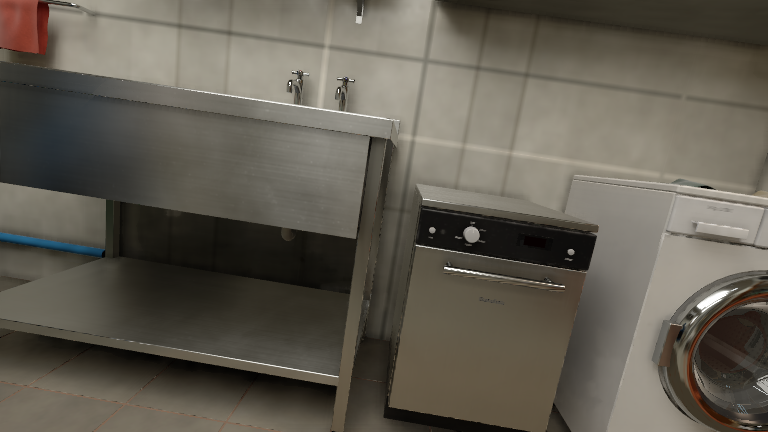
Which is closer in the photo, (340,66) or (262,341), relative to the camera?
(262,341)

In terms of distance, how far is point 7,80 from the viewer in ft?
2.838

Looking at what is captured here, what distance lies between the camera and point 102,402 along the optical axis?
101.2 cm

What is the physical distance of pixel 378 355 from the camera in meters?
1.459

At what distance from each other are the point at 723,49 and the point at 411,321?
1547 mm

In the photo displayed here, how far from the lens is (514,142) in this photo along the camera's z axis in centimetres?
141.5

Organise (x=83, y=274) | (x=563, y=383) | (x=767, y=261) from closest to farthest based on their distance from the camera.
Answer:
(x=767, y=261) → (x=563, y=383) → (x=83, y=274)

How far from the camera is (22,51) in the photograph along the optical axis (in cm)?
140.9

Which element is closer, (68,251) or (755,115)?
(755,115)

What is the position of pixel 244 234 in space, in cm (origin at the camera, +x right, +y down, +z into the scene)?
(-61.3, 8.1, 154.4)

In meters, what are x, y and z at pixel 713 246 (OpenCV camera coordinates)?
(0.834, 0.077, 0.890)

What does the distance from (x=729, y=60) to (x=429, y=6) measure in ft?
3.762

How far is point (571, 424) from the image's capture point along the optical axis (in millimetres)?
1161

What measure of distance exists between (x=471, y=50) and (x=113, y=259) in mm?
1736

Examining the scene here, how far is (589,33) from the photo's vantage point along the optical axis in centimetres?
133.5

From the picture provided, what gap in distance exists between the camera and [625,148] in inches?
54.89

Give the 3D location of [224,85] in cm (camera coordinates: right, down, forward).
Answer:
(-65.6, -53.7, 144.5)

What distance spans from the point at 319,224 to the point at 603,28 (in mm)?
1311

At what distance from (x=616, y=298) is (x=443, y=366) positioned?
55.1cm

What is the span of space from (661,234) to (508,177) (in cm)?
61.0

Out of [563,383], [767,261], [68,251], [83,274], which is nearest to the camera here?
[767,261]

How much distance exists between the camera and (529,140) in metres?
1.410

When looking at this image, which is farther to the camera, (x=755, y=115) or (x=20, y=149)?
(x=755, y=115)
